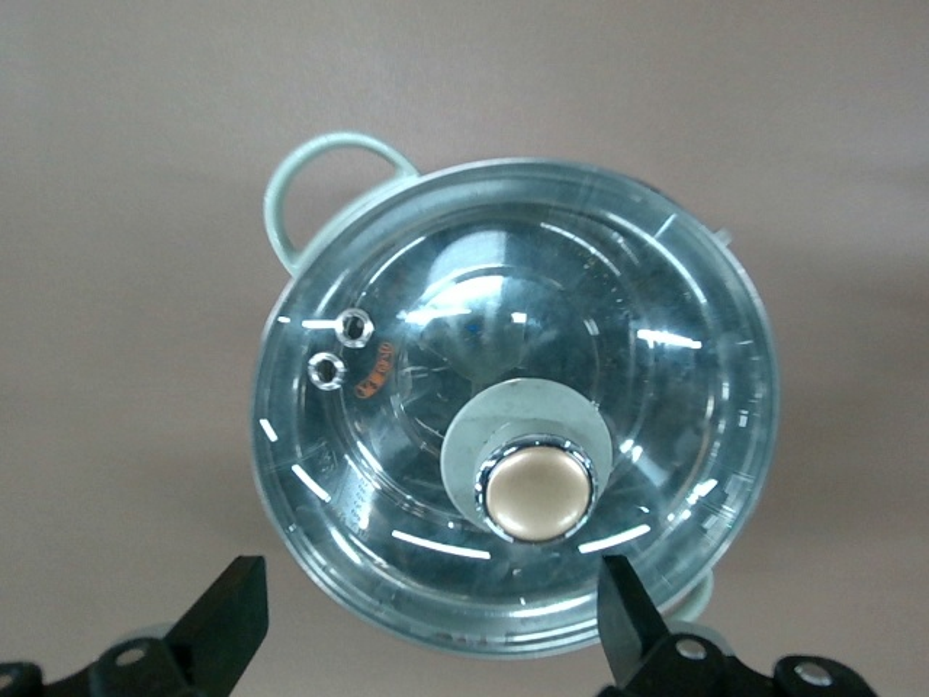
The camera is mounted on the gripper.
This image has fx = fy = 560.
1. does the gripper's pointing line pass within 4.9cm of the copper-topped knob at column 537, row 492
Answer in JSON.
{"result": true}
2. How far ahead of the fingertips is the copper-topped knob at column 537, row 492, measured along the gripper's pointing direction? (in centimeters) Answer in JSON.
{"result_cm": 3.9}
